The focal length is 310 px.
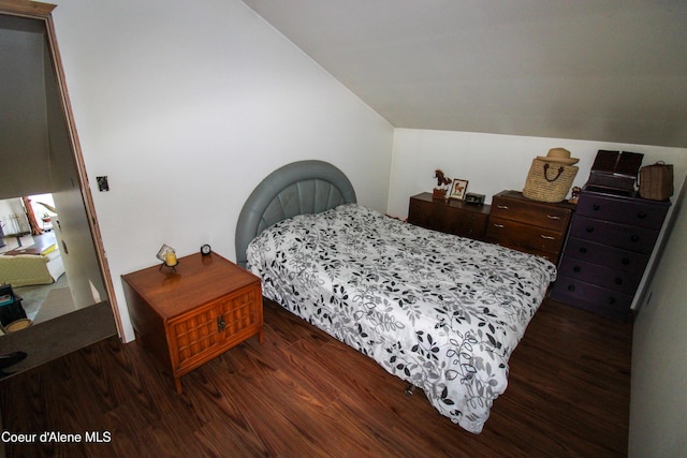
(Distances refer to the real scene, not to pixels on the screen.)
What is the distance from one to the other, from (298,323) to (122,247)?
1373mm

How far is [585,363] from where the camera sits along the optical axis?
2232mm

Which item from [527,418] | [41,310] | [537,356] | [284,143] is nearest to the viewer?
[527,418]

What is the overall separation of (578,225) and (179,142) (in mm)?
3293

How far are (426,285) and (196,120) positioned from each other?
77.4 inches

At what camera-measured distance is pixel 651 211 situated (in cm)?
236

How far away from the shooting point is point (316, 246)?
2.50 m

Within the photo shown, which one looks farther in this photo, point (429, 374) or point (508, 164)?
point (508, 164)

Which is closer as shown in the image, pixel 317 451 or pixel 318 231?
pixel 317 451

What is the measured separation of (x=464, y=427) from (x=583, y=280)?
200 centimetres

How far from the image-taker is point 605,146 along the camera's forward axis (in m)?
2.76

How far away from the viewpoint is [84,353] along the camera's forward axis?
214cm

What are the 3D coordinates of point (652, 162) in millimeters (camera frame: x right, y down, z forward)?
(2606, -562, 2590)

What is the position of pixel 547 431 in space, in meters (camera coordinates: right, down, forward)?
(1.15, 1.14, 1.72)

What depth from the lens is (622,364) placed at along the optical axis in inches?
87.8

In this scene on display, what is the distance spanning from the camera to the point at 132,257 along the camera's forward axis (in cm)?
213

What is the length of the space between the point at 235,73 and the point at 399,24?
4.02 feet

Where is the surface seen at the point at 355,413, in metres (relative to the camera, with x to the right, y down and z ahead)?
(0.07, 1.07, 1.79)

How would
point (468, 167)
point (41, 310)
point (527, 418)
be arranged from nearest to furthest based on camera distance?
point (527, 418), point (468, 167), point (41, 310)

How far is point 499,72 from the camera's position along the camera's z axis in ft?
7.07

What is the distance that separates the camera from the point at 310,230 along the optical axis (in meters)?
2.70

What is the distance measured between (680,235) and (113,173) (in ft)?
12.4

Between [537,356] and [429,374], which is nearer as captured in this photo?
[429,374]
